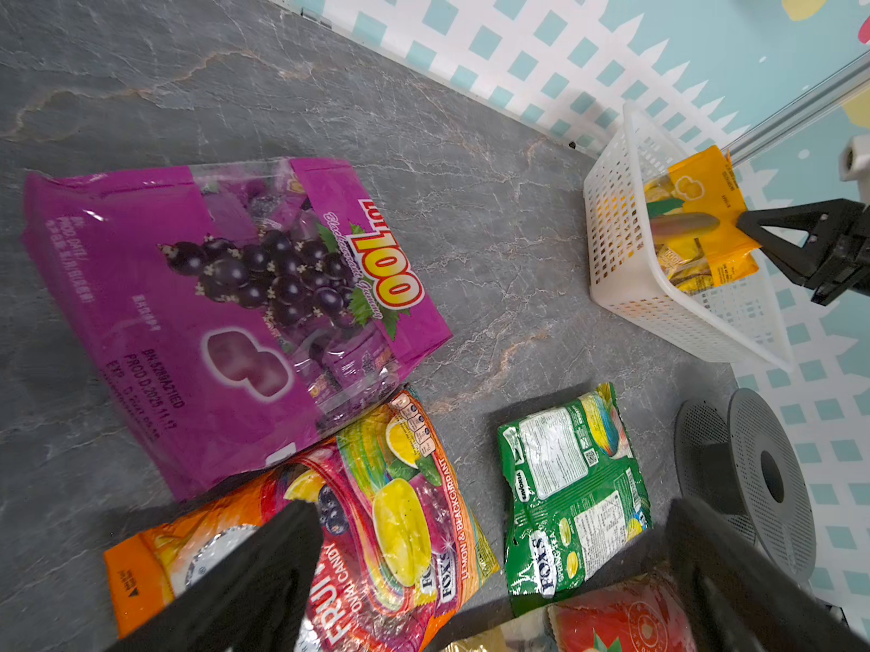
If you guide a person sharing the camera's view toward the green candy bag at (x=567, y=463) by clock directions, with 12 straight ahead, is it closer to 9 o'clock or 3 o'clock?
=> 3 o'clock
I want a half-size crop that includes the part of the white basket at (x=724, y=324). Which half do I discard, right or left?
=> Left
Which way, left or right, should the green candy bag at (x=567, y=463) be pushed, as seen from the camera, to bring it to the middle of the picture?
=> Left
